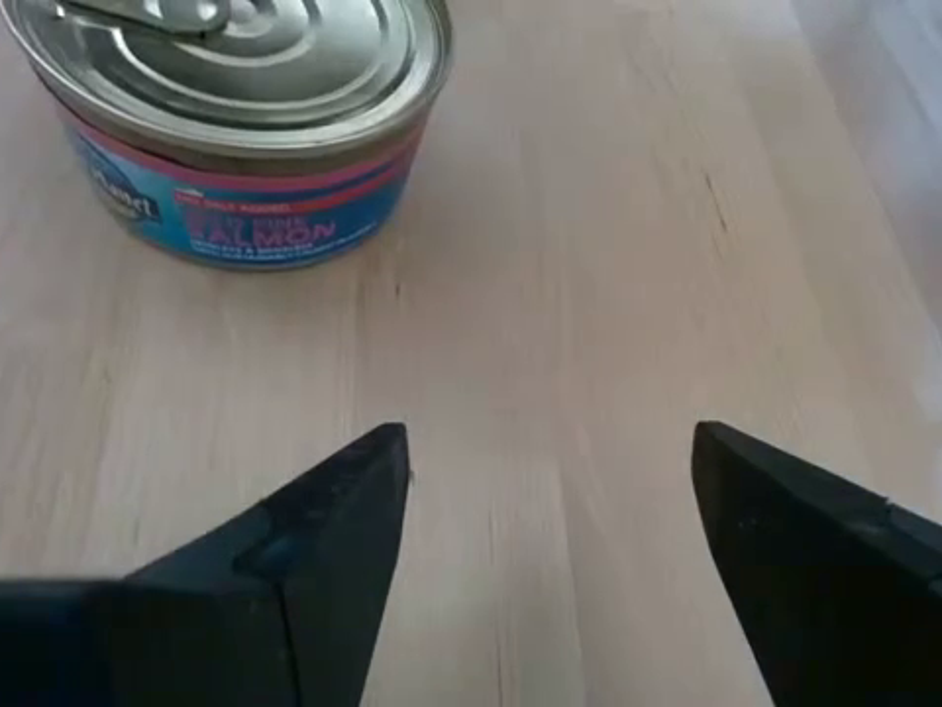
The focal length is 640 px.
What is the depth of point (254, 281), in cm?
14.9
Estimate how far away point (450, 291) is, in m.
0.164
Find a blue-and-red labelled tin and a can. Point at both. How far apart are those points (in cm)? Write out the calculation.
Blue-and-red labelled tin: pixel (228, 218), depth: about 13.2 cm
Can: pixel (246, 105), depth: about 12.1 cm
Offset in the image plane: about 2.1 cm
Depth offset = 13.2 - 12.1 = 1.1 cm
Distance = sqrt(offset in the image plane^2 + depth offset^2) = sqrt(2.1^2 + 1.1^2) = 2.4 cm
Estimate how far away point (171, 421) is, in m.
0.130
